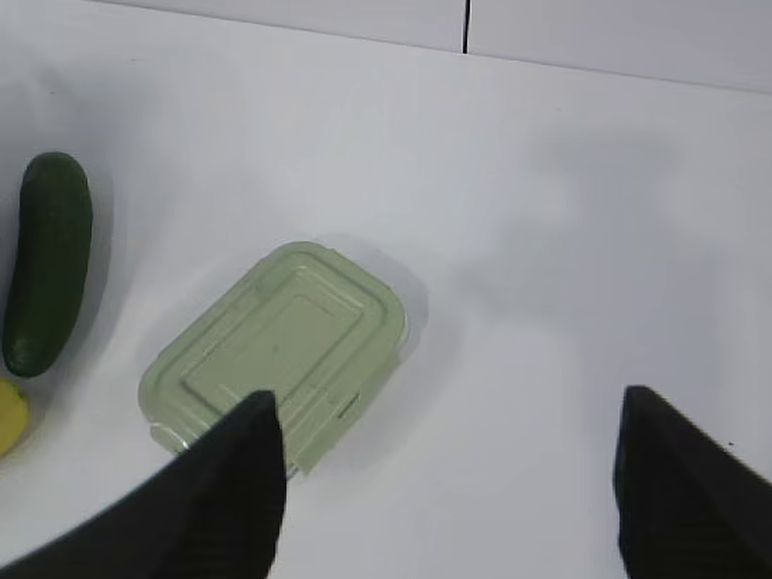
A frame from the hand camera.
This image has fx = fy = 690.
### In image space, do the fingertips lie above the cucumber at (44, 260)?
no

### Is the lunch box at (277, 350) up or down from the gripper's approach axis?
down

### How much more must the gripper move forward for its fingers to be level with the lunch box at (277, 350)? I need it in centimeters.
23.8

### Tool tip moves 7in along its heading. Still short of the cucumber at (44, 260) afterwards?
yes

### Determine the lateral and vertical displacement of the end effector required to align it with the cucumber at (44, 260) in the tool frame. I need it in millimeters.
246 to the left and 90 down

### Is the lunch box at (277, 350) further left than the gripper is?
yes

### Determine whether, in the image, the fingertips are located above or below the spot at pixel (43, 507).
above

